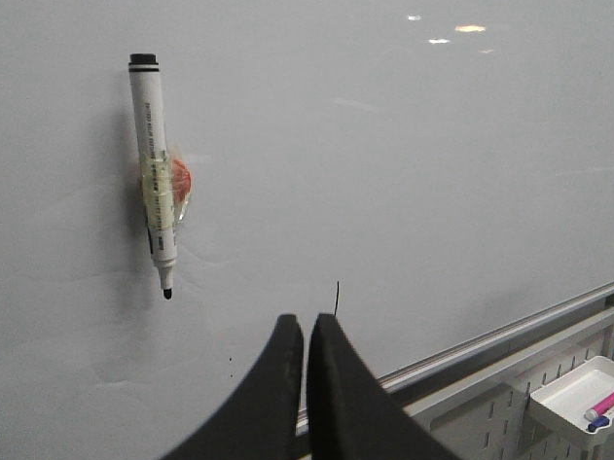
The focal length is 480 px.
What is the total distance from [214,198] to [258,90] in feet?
0.245

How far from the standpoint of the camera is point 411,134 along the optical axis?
391mm

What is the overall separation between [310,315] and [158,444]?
0.135 meters

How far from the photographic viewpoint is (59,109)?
0.244 metres

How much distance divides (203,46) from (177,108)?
0.040m

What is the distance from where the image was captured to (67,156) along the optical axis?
25.2 cm

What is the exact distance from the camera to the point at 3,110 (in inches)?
9.12

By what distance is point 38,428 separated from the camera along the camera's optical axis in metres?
0.279

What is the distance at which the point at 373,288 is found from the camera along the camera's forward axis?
1.333 ft

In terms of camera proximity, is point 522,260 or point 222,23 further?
point 522,260

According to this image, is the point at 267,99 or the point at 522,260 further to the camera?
the point at 522,260

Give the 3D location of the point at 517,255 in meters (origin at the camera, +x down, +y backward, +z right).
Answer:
(0.027, -0.526, 0.228)

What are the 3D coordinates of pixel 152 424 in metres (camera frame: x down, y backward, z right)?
(0.126, -0.319, -0.100)

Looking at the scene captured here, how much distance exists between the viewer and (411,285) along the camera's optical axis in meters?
0.433

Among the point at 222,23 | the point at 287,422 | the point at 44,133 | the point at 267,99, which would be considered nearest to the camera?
the point at 287,422

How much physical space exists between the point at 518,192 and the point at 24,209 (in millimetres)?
443

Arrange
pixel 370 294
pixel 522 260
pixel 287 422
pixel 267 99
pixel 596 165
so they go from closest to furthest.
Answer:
pixel 287 422 < pixel 267 99 < pixel 370 294 < pixel 522 260 < pixel 596 165

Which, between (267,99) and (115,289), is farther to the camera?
(267,99)

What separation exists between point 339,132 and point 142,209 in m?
0.150

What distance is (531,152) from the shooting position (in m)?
0.498

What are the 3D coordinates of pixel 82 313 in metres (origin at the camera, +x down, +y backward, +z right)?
(0.047, -0.276, -0.127)

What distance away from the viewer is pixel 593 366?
73.6 centimetres

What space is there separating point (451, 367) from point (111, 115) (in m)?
0.405
